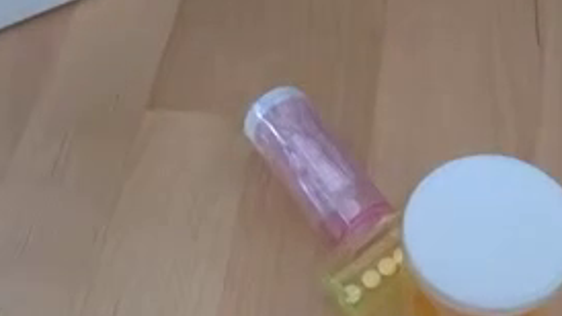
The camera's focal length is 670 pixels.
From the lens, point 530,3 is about 300 mm away.
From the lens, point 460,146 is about 258 mm away.
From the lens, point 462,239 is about 161 mm away.
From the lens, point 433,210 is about 167 mm away.
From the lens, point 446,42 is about 292 mm away.
